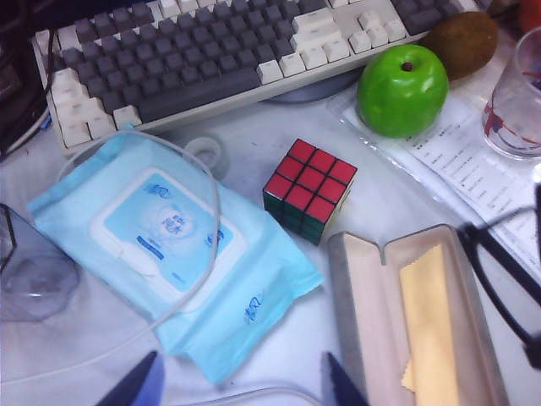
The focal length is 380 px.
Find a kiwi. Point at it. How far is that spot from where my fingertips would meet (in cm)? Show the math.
Where the fingertips would meet: pixel (240, 357), depth ≈ 9.5 cm
Kiwi: pixel (461, 43), depth ≈ 35.4 cm
Ahead = object depth - fingertip depth = 35.4 - 9.5 = 25.9 cm
Right of the fingertips ≈ 17.7 cm
Down from the fingertips ≈ -18.5 cm
Distance = √(ahead² + right² + down²) = √(25.9² + 17.7² + (-18.5)²) = 36.4 cm
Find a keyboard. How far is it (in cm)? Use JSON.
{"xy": [212, 59], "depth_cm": 37.6}
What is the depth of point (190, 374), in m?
0.306
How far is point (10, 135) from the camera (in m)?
0.374
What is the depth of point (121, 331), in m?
0.320
